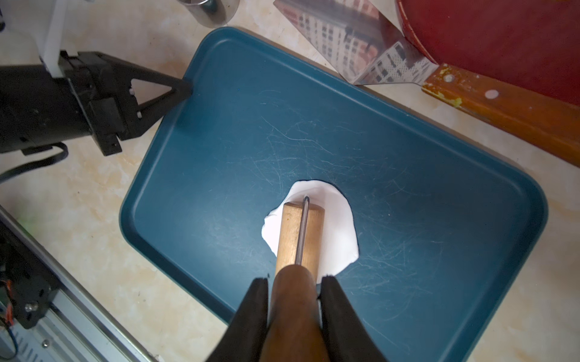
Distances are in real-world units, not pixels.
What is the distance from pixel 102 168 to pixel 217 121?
0.584 feet

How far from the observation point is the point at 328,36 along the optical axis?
0.738ft

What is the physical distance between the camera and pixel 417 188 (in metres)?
0.199

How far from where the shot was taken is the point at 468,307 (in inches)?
7.35

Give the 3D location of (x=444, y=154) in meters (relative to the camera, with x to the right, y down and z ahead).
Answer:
(0.148, -0.021, 0.195)

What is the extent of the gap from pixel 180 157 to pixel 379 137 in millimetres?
230

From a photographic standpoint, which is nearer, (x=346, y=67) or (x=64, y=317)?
(x=346, y=67)

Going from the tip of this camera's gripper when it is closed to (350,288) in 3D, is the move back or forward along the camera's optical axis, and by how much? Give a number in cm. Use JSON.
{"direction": "forward", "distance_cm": 11.0}

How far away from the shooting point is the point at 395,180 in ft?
0.665

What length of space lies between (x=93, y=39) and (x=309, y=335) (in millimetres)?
429

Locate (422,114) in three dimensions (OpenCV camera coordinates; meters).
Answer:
(0.133, -0.060, 0.205)

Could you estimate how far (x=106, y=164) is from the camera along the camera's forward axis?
0.272m

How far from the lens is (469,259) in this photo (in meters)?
0.188

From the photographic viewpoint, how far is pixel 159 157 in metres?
0.253

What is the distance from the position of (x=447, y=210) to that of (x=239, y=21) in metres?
0.300

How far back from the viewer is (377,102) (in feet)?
0.674

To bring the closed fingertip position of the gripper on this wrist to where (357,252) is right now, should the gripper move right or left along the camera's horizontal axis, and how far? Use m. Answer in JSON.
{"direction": "right", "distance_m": 0.067}

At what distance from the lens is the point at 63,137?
0.561 feet

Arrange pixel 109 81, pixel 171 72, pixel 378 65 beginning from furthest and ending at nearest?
pixel 171 72 > pixel 378 65 > pixel 109 81

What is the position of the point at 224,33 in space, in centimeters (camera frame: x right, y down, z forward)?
(-7.9, -16.0, 24.2)

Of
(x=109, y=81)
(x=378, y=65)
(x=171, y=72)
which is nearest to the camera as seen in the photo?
(x=109, y=81)

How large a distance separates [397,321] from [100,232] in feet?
1.218

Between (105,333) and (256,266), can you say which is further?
(105,333)

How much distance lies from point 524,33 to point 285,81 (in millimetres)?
228

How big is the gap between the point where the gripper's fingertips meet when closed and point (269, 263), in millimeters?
133

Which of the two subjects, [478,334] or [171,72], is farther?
[171,72]

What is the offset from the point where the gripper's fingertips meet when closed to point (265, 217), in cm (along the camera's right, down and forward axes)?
(-2.9, -1.1, 12.9)
